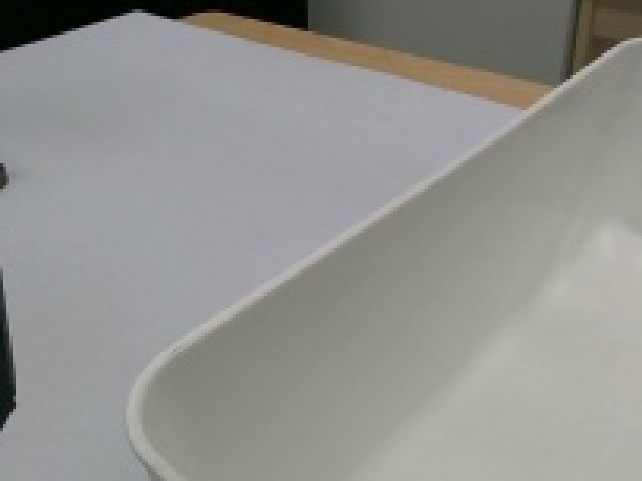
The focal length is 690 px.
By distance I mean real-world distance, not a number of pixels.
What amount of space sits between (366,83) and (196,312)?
0.288 m

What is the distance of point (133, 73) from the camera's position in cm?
57.9

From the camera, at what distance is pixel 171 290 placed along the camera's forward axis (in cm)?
31.7

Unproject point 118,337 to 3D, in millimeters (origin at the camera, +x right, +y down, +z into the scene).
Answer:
(-88, 42, 290)

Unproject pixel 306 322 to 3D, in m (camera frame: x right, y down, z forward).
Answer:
(-0.004, 0.021, 0.176)

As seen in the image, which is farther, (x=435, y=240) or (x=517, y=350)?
(x=517, y=350)

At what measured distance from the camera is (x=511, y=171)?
0.787 ft

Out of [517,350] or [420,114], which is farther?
[420,114]

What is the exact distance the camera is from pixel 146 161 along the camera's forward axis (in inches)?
16.98

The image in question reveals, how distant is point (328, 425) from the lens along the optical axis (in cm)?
20.1

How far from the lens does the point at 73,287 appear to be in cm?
32.2

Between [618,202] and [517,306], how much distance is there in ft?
0.275

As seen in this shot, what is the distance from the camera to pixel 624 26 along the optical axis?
143.5cm

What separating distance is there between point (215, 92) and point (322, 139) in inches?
5.07

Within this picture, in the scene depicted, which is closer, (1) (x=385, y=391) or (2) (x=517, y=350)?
(1) (x=385, y=391)

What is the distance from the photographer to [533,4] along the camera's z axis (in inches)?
60.01

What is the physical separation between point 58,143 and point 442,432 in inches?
13.55

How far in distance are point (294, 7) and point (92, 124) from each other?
137.9 centimetres

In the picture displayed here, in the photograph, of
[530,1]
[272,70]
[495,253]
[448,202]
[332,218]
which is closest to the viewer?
[448,202]

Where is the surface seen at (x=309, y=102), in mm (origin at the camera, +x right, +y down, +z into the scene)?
(-9, -102, 501)

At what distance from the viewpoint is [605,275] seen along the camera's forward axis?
312 millimetres

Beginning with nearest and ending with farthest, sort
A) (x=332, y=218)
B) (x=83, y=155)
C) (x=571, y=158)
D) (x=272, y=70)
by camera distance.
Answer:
1. (x=571, y=158)
2. (x=332, y=218)
3. (x=83, y=155)
4. (x=272, y=70)

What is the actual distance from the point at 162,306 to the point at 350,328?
0.460 feet
